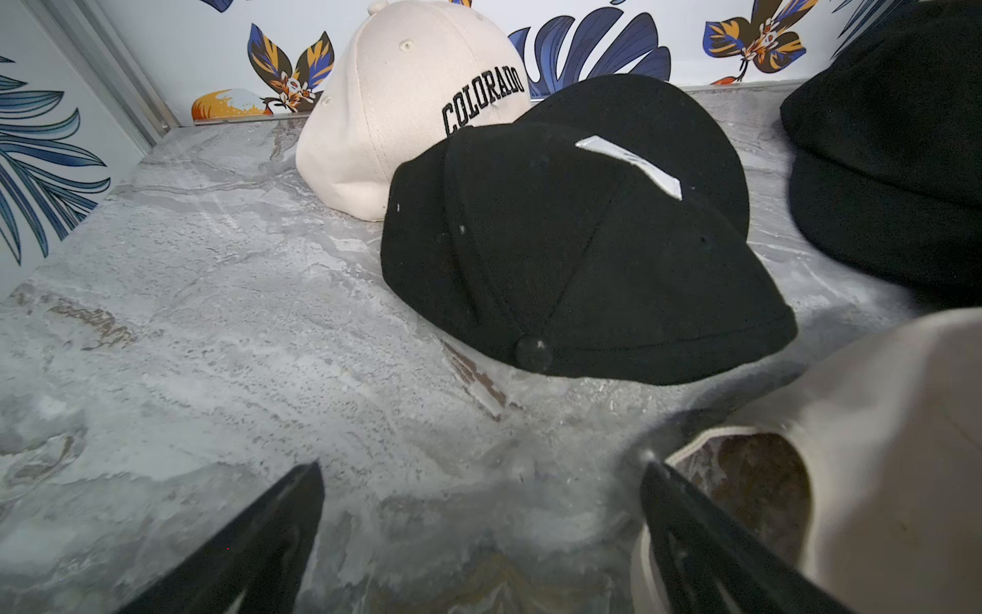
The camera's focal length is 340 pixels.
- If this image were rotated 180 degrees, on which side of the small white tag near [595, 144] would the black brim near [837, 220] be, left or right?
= left
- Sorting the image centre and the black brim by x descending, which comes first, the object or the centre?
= the object
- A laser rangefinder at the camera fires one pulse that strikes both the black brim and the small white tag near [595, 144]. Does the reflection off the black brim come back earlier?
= no
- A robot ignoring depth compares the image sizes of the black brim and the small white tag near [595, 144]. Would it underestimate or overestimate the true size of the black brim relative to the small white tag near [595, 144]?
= underestimate
